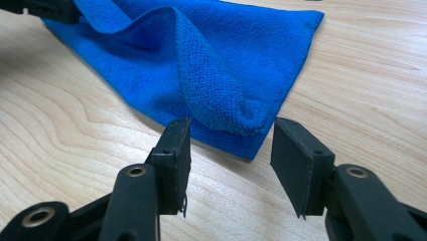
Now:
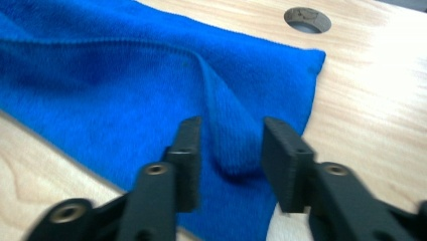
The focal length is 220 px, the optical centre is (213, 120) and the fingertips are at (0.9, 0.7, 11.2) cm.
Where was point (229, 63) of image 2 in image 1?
[237, 23]
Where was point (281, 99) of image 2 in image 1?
[281, 49]
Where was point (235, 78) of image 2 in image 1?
[242, 35]
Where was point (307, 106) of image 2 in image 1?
[303, 54]
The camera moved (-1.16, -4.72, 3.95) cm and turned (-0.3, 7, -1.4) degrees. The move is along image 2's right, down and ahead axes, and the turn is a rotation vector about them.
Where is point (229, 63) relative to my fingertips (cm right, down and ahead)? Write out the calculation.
Match in image 1: (237, 23)
Lens distortion: small
With the camera's turn undone = (237, 23) rotated by (0.3, -7, 1.4) degrees = (212, 23)
Shift in y = 23 - 63 = -40 px
Pixels from centre = 23 - 120 = -97 px
Depth = (focal length × move down - pixels from centre × move ahead) / shift = (220 × (-4.72) - (-97) × 3.95) / (-40) = (-1038.4 - (-383.15)) / (-40) = -655.25 / (-40) = 16.4 cm
Right of the camera = (x - centre x) × depth / focal length = (229 - 213) × 16.4 / 220 = 1.2 cm
Down from the camera = (y - centre y) × depth / focal length = (63 - 120) × 16.4 / 220 = -4.2 cm
Offset = (right, down, depth) - fingertips = (1.2, -4.2, 16.4) - (0.9, 0.7, 11.2) = (0.3, -4.9, 5.2) cm
Is that point where the fingertips would close? no
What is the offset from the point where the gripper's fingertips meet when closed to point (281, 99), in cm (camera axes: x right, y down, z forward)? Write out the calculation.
Match in image 1: (281, 49)
Lens distortion: small
With the camera's turn undone = (281, 49) rotated by (0.3, -7, 1.4) degrees = (254, 51)
Shift in y = 51 - 99 = -48 px
Pixels from centre = 51 - 120 = -69 px
Depth = (focal length × move down - pixels from centre × move ahead) / shift = (220 × (-4.72) - (-69) × 3.95) / (-48) = (-1038.4 - (-272.55)) / (-48) = -765.85 / (-48) = 16.0 cm
Right of the camera = (x - centre x) × depth / focal length = (281 - 213) × 16.0 / 220 = 4.9 cm
Down from the camera = (y - centre y) × depth / focal length = (99 - 120) × 16.0 / 220 = -1.5 cm
Offset = (right, down, depth) - fingertips = (4.9, -1.5, 16.0) - (0.9, 0.7, 11.2) = (4.0, -2.2, 4.8) cm
Is that point where the fingertips would close? no
